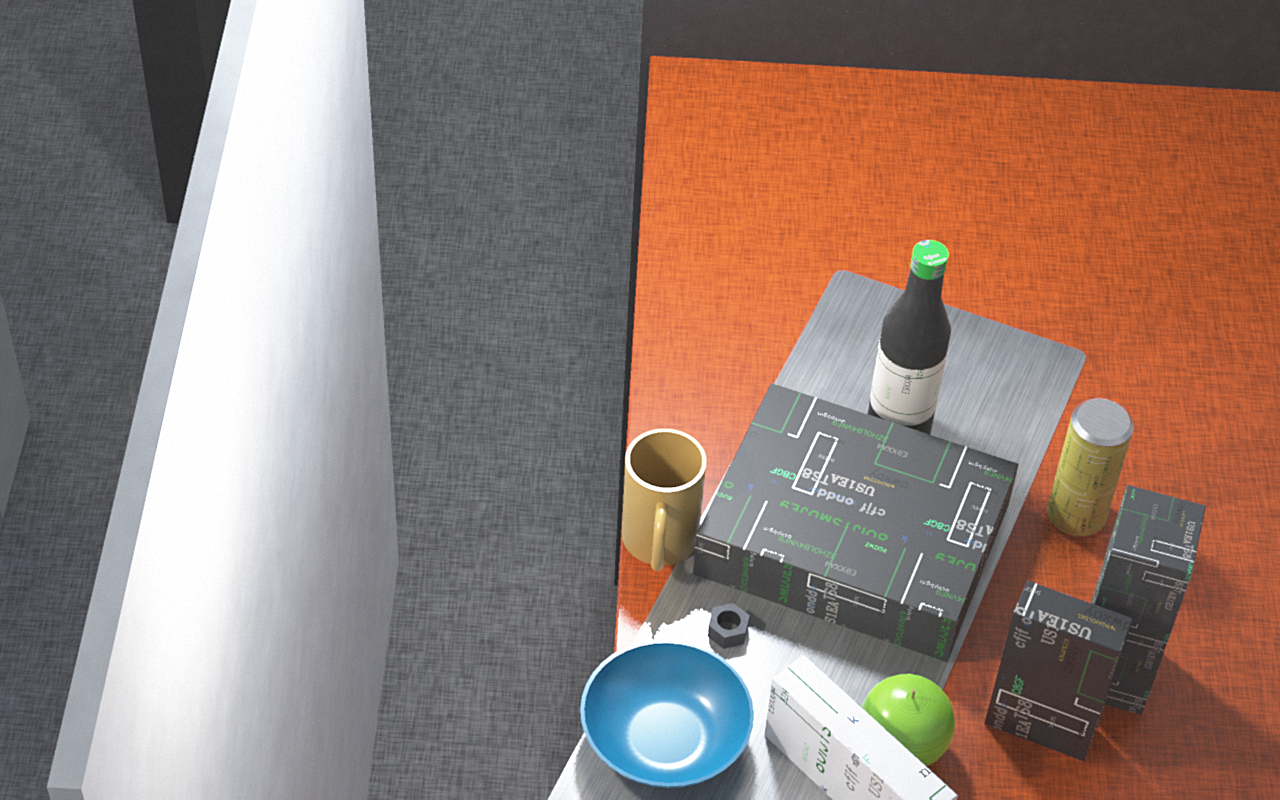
depth reading for the bowl @ (667,713): 2.00 m.
the nut @ (728,616) camera range: 2.07 m.
distance from camera to the surface at (783,464): 2.11 m.
closer to camera (the surface at (29,35) vs the surface at (788,545)): The surface at (788,545).
estimated depth of the can @ (1090,467): 2.07 m.
the surface at (1036,155) compared to the surface at (940,550), nearer: The surface at (940,550).
the bottle @ (913,345) observed depth: 2.09 m.
the surface at (365,113) camera range: 2.60 m.
